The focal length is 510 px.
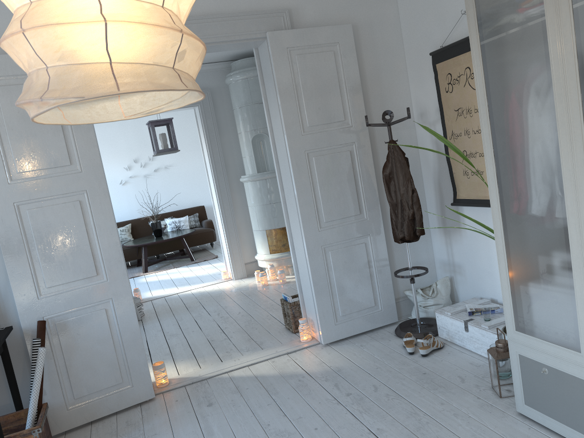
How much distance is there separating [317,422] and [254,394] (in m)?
0.62

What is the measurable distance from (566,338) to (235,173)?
4268mm

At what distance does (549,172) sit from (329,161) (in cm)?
194

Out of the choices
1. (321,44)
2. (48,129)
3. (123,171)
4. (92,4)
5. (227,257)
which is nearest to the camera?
(92,4)

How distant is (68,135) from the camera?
10.4 ft

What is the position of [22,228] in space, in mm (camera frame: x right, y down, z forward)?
(-1625, 1, 3049)

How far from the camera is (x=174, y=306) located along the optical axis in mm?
5938

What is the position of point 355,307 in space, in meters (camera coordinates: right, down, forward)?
(0.49, 0.62, 3.93)

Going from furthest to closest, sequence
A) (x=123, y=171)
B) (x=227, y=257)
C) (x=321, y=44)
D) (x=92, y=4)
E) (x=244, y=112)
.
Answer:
(x=123, y=171) → (x=227, y=257) → (x=244, y=112) → (x=321, y=44) → (x=92, y=4)

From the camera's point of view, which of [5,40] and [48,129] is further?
[48,129]

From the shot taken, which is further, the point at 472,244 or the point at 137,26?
the point at 472,244

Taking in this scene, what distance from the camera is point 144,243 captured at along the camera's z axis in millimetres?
8501

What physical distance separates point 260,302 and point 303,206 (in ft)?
6.60

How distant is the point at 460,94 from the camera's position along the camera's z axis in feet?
11.4

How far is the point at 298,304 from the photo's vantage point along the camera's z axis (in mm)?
4280

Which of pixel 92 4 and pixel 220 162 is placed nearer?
pixel 92 4

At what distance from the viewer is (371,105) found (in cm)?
395

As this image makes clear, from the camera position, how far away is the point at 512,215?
4.65 metres

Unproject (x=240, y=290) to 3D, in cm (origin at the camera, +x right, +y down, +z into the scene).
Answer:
(-62, 75, 612)

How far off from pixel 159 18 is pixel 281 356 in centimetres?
331

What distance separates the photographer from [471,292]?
12.7 feet

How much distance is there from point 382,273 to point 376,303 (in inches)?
9.6

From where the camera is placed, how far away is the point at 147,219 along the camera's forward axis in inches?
392
